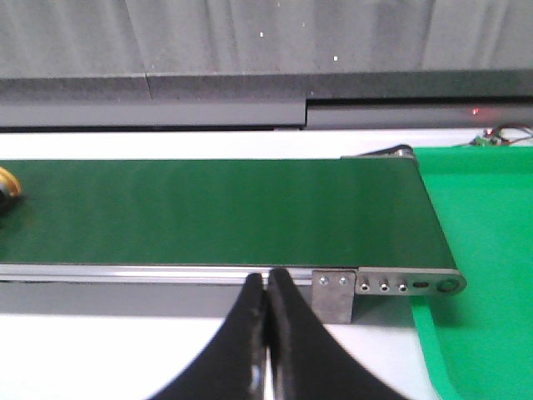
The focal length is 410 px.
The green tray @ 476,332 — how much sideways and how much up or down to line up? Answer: right by 17.1 centimeters, down by 15.8 centimeters
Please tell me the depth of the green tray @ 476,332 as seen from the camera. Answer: roughly 34.1 centimeters
